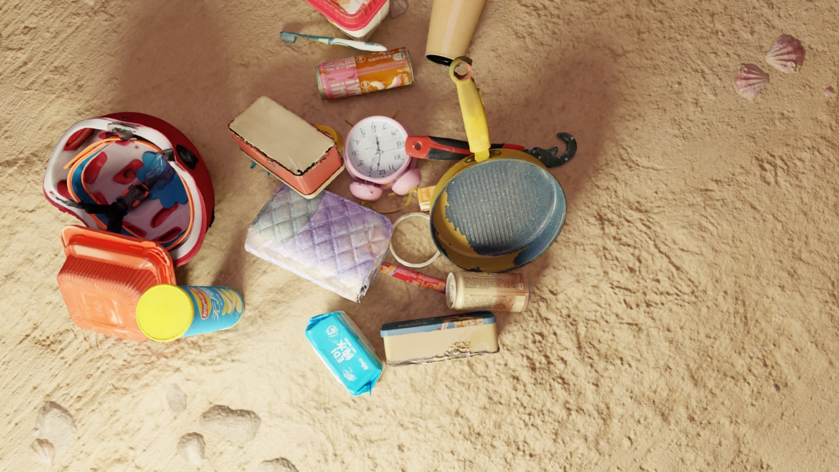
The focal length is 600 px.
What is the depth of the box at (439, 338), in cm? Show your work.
Opposite edges: (383, 346), (497, 331)
Real span ≈ 17.0 cm
Apparent span = √((497 − 383)² + (346 − 331)²) = 115 px
Distance = focal length × real span ÷ apparent span = 600 × 17.0 ÷ 115 = 88.7 cm
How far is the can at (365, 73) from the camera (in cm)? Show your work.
Opposite edges: (317, 83), (411, 65)
Real span ≈ 15.0 cm
Apparent span = √((411 − 317)² + (83 − 65)²) = 96 px
Distance = focal length × real span ÷ apparent span = 600 × 15.0 ÷ 96 = 93.8 cm
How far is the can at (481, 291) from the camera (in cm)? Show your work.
Opposite edges: (445, 290), (529, 293)
Real span ≈ 12.4 cm
Apparent span = √((529 − 445)² + (293 − 290)²) = 84 px
Distance = focal length × real span ÷ apparent span = 600 × 12.4 ÷ 84 = 88.6 cm
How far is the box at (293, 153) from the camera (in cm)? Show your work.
Opposite edges: (239, 113), (334, 179)
Real span ≈ 17.2 cm
Apparent span = √((334 − 239)² + (179 − 113)²) = 116 px
Distance = focal length × real span ÷ apparent span = 600 × 17.2 ÷ 116 = 89.0 cm
